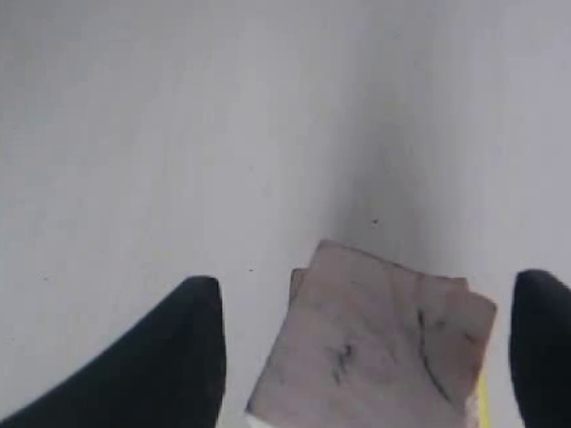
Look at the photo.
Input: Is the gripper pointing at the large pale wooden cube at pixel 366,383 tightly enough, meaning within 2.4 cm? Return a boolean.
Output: true
